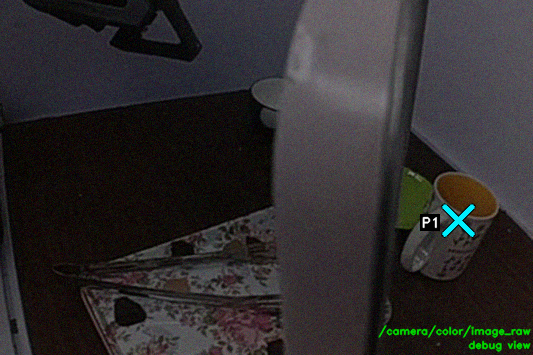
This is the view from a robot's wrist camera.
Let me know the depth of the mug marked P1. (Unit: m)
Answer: 0.536 metres
